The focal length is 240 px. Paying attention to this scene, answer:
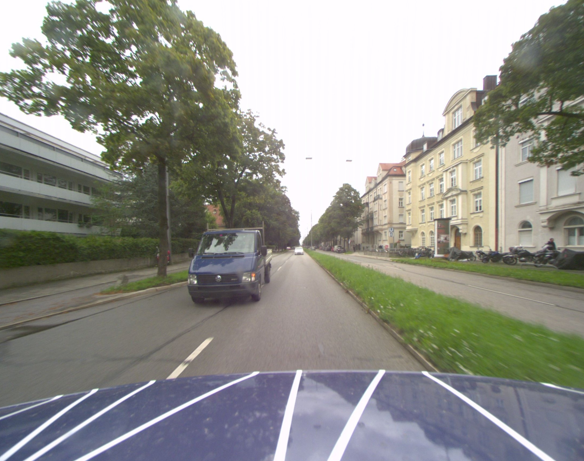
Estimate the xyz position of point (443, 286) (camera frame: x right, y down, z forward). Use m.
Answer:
(6.22, 2.30, 9.67)

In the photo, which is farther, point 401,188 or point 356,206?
point 356,206

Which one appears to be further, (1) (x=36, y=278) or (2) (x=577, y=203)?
(2) (x=577, y=203)

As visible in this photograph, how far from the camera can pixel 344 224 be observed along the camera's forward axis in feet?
197

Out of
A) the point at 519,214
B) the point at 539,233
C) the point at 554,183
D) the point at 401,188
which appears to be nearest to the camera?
the point at 554,183

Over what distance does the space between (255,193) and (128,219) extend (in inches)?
410

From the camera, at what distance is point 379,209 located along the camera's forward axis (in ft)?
189

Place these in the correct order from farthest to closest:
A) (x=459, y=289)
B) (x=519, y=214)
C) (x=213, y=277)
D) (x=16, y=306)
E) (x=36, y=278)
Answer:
(x=519, y=214)
(x=36, y=278)
(x=459, y=289)
(x=16, y=306)
(x=213, y=277)

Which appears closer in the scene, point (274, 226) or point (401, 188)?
point (401, 188)

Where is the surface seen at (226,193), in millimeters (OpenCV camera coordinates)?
(-5989, -3333, 22961)

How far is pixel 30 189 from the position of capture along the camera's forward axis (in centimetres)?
1801

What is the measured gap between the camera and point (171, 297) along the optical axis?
338 inches

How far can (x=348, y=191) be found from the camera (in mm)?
60274

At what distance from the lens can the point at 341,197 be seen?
2653 inches

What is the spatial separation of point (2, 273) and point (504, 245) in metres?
33.4

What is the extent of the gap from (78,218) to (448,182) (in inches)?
1598

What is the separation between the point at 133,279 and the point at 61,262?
2788 mm

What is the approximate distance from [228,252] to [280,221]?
5122cm

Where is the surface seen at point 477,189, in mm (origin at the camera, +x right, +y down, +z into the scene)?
(20330, -4382, 26449)

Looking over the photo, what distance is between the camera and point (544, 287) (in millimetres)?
9078

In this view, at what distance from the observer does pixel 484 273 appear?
12611 mm

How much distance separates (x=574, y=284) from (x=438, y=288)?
4838 mm

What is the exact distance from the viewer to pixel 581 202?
15968mm
